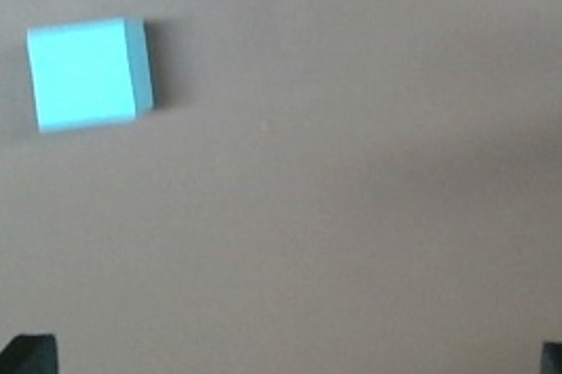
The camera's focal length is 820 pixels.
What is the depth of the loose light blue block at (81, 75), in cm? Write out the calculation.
True size ≈ 7.1 cm
Edge pixels: (32, 81), (150, 67)
Size in pixels = √((150 - 32)² + (81 - 67)²) = 119 px
Distance = focal length × true size / size in pixels = 820 × 7.1 / 119 = 48.9 cm
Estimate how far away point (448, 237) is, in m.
0.570
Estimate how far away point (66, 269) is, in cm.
55.9
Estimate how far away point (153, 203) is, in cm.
55.9
